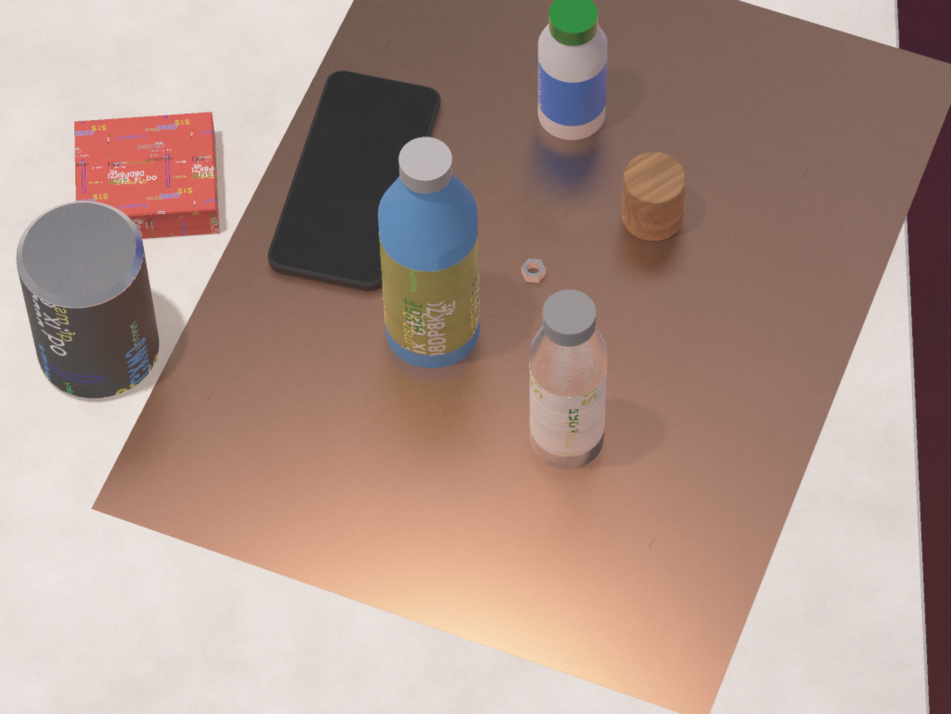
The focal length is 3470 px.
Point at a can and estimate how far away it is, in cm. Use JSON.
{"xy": [88, 298], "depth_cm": 199.1}
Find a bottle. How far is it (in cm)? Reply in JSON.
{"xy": [429, 258], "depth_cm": 199.0}
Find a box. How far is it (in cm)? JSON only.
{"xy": [151, 171], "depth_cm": 213.7}
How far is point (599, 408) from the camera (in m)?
2.01
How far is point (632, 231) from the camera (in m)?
2.14
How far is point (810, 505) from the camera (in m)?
2.04
